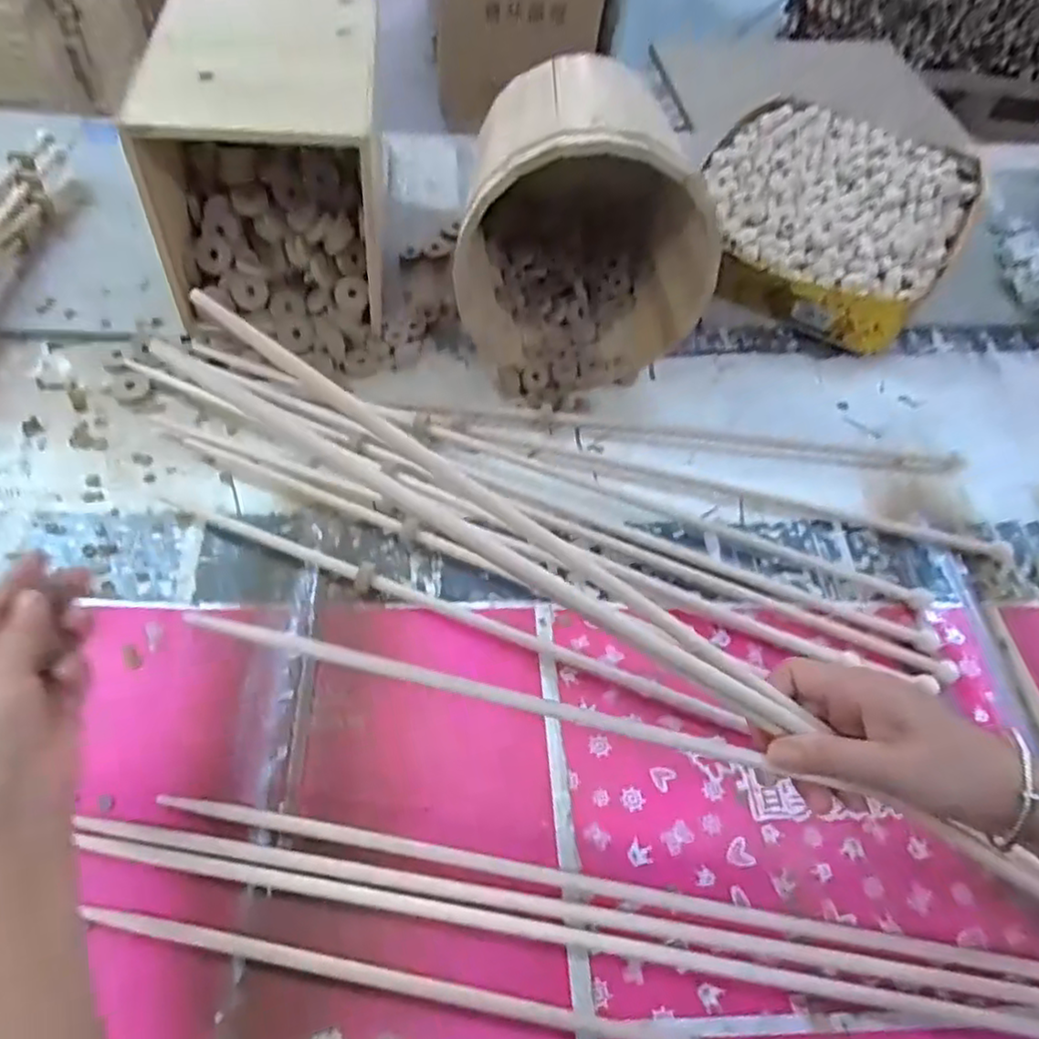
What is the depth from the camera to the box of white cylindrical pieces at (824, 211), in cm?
81.4
